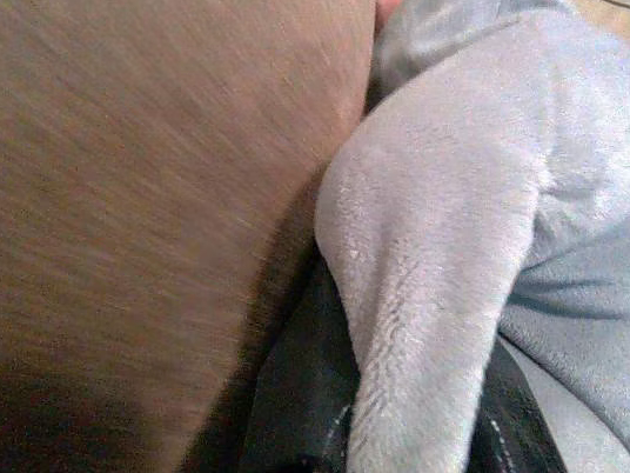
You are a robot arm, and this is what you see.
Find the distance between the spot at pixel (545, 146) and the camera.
The depth is 7.1 centimetres.
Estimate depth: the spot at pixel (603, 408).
Approximately 9.6 centimetres.
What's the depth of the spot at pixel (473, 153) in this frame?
It's 6.8 centimetres away.
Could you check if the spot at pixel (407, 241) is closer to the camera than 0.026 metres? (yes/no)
No
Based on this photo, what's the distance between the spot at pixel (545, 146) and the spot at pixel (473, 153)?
It's about 1.3 centimetres.
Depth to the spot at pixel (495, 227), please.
6.2 centimetres or so.
